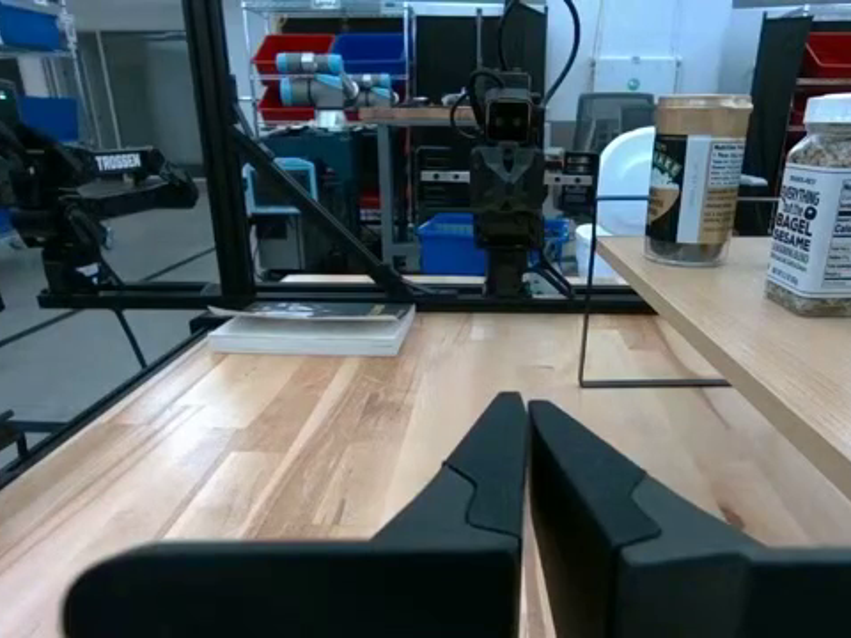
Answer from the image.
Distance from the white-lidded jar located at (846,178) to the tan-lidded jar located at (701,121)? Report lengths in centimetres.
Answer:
roughly 11.8 centimetres
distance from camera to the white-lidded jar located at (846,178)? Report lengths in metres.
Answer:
roughly 0.268 metres
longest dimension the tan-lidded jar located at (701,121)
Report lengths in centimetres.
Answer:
roughly 11.0 centimetres
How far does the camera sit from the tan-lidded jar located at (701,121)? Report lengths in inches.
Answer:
roughly 14.3 inches
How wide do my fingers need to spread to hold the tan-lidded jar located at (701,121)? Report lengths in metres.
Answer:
roughly 0.056 metres
